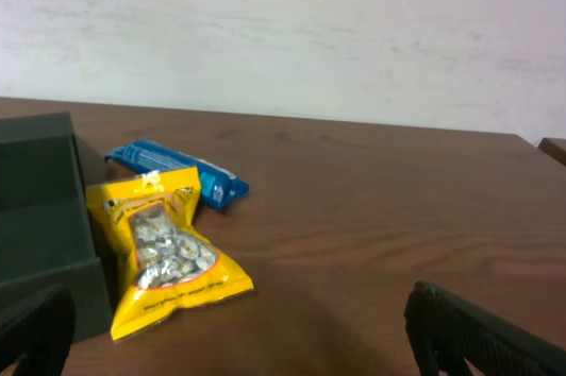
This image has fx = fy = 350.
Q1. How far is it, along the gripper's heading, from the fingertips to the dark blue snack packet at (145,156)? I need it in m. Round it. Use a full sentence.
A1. Only counting the approach direction, the dark blue snack packet at (145,156) is forward of the fingertip plane by 0.31 m.

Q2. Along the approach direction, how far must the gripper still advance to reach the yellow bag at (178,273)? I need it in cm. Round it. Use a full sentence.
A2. Along the tool axis, the yellow bag at (178,273) sits beyond the tool tip by 14 cm.

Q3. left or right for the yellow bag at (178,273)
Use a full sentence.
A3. Measured against the claw, the yellow bag at (178,273) lies left.

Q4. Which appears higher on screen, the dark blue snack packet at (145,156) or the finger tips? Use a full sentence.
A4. In the image, the dark blue snack packet at (145,156) appears higher than the finger tips.

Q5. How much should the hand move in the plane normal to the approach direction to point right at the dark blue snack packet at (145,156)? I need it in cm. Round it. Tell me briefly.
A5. Move the gripper 11 cm left and 7 cm down.

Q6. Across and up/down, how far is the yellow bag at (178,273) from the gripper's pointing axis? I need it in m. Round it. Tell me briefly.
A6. You'd move 0.05 m left and 0.10 m down.

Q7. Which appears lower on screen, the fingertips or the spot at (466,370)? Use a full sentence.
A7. In the photo, the spot at (466,370) appears lower than the fingertips.

